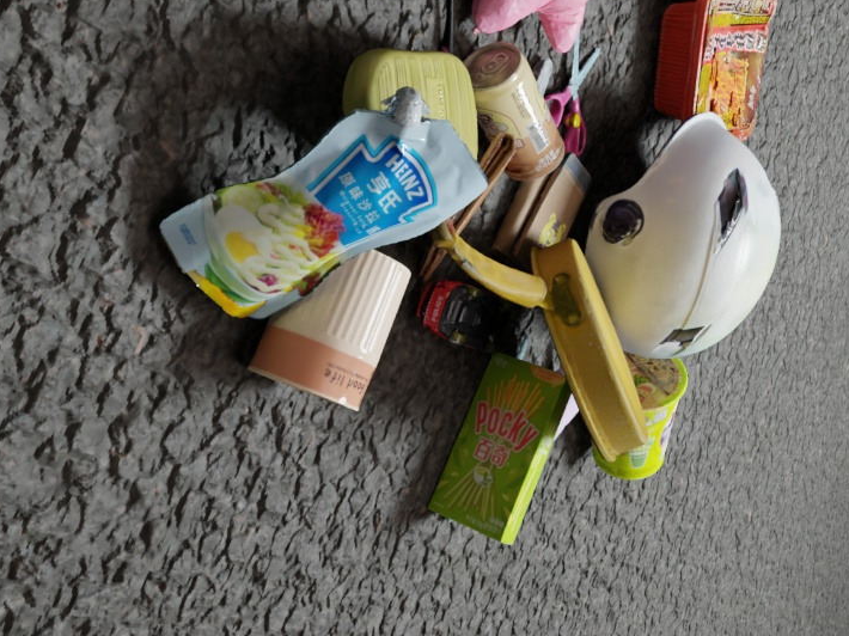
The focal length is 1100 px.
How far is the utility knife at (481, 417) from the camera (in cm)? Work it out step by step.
Edge pixels: (510, 358), (456, 520)
True span parallel to the image plane ≈ 16.2 cm
Span in the image = sqrt((510 - 456)^2 + (520 - 358)^2) = 171 px
Depth = focal length * true span / span in the image = 1100 * 16.2 / 171 = 104.2 cm
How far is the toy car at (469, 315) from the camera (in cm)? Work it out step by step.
Edge pixels: (417, 310), (511, 341)
True span parallel to the image plane ≈ 8.5 cm
Span in the image = sqrt((511 - 417)^2 + (341 - 310)^2) = 99 px
Depth = focal length * true span / span in the image = 1100 * 8.5 / 99 = 94.4 cm
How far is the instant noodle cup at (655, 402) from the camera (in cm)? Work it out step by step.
Edge pixels: (658, 359), (620, 479)
True span parallel to the image plane ≈ 13.5 cm
Span in the image = sqrt((658 - 620)^2 + (479 - 359)^2) = 126 px
Depth = focal length * true span / span in the image = 1100 * 13.5 / 126 = 117.9 cm
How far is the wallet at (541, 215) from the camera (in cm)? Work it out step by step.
Edge pixels: (572, 154), (520, 263)
True span parallel to the image plane ≈ 11.2 cm
Span in the image = sqrt((572 - 520)^2 + (263 - 154)^2) = 121 px
Depth = focal length * true span / span in the image = 1100 * 11.2 / 121 = 101.8 cm
